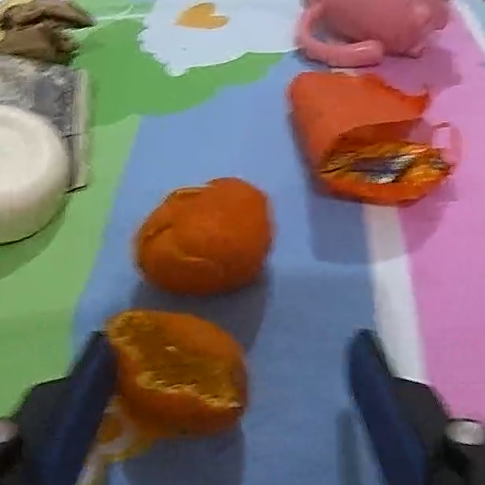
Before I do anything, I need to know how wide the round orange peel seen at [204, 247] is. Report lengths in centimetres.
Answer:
4.2 centimetres or so.
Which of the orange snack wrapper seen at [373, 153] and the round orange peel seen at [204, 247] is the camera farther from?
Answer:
The orange snack wrapper is farther.
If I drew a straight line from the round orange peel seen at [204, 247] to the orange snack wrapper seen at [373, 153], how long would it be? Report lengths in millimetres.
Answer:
I'd say 81 millimetres.
